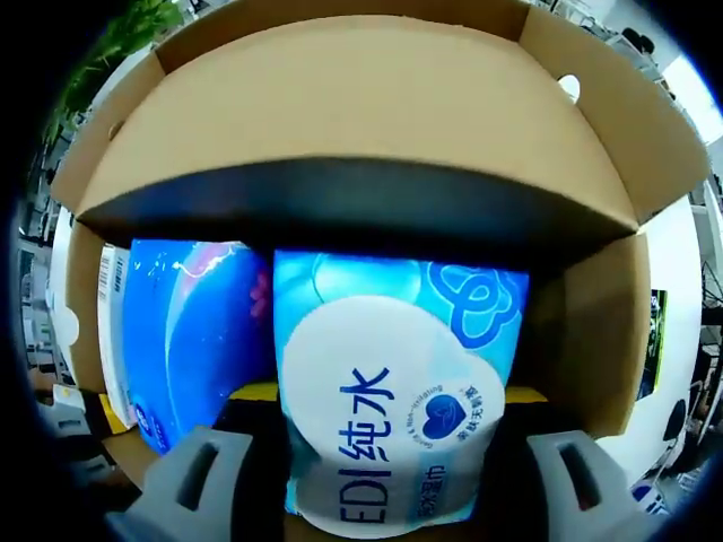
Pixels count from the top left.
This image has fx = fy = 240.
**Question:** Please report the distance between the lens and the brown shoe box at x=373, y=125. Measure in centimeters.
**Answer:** approx. 4.2 cm

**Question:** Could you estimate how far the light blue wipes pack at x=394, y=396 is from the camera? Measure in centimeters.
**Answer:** approx. 6.4 cm

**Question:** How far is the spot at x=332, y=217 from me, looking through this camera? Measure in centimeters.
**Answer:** approx. 6.7 cm

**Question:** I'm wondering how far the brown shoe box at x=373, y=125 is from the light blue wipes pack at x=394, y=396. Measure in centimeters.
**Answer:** approx. 7.1 cm

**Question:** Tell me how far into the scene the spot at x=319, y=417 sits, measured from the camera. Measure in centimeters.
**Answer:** approx. 6.4 cm

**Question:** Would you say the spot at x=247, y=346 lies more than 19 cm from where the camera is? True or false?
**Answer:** false

